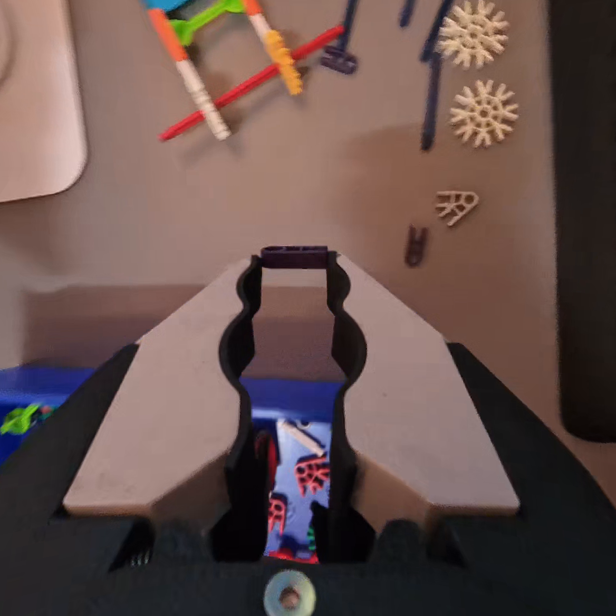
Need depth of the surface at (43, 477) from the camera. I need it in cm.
6.5
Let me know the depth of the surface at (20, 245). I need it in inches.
12.1
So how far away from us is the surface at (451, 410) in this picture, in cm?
7.9
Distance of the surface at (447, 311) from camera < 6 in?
no
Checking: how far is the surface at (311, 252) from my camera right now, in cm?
14.1
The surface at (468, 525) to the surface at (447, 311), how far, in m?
0.226
